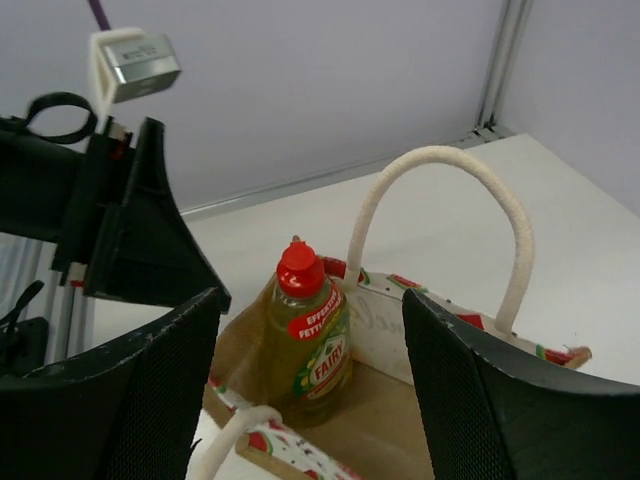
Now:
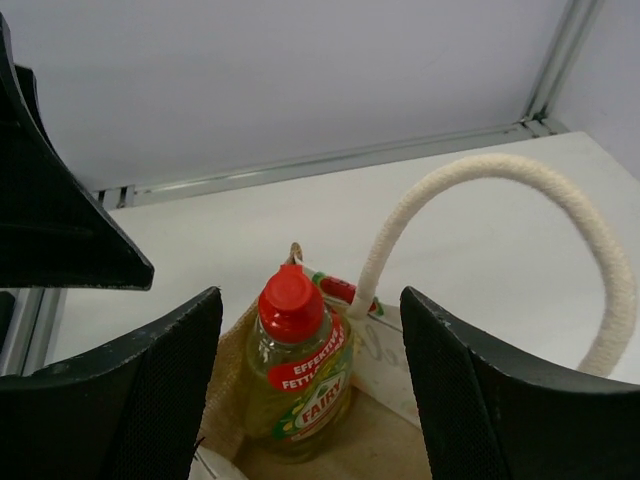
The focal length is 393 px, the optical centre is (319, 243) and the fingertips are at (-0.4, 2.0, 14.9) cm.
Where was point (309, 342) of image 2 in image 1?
[316, 297]
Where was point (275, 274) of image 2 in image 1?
[287, 248]
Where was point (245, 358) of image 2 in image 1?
[268, 322]
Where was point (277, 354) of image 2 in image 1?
[293, 309]
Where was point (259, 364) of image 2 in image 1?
[280, 321]
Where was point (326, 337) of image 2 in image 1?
[328, 295]
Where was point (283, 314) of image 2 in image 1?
[295, 274]
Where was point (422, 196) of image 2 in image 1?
[386, 182]
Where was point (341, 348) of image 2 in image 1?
[340, 308]
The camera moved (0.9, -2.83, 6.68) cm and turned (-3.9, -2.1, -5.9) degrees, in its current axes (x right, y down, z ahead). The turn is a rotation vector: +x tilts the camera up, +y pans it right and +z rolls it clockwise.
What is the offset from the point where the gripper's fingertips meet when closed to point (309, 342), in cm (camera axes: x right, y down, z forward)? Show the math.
Match in image 1: (316, 297)
Lens distortion: small
Without the rotation = (316, 297) rotated by (3.9, 2.1, 5.9) degrees = (326, 270)
Disparity in y = 270 - 342 = -72 px
Pixels from centre = 270 - 243 = 27 px
Depth = (focal length * move down - pixels from centre * move ahead) / disparity = (393 * (-2.83) - 27 * 6.68) / (-72) = (-1112.19 - 180.36) / (-72) = -1292.55 / (-72) = 18.0 cm
Right of the camera = (x - centre x) * depth / focal length = (309 - 319) * 18.0 / 393 = -0.5 cm
Down from the camera = (y - centre y) * depth / focal length = (342 - 243) * 18.0 / 393 = 4.5 cm
From the fingertips = (right, down, depth) - fingertips = (-0.5, 4.5, 18.0) - (-0.4, 2.0, 14.9) = (-0.1, 2.5, 3.1) cm
Between the fingers? no
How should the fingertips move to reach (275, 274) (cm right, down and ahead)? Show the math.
Match in image 1: (287, 248)
Lens distortion: small
Without the rotation = (287, 248) rotated by (3.9, 2.1, 5.9) degrees = (302, 219)
Disparity in y = 219 - 274 = -55 px
Pixels from centre = 219 - 243 = -24 px
Depth = (focal length * move down - pixels from centre * move ahead) / disparity = (393 * (-2.83) - (-24) * 6.68) / (-55) = (-1112.19 - (-160.32)) / (-55) = -951.87 / (-55) = 17.3 cm
Right of the camera = (x - centre x) * depth / focal length = (275 - 319) * 17.3 / 393 = -1.9 cm
Down from the camera = (y - centre y) * depth / focal length = (274 - 243) * 17.3 / 393 = 1.4 cm
From the fingertips = (right, down, depth) - fingertips = (-1.9, 1.4, 17.3) - (-0.4, 2.0, 14.9) = (-1.5, -0.6, 2.4) cm
Between the fingers? no
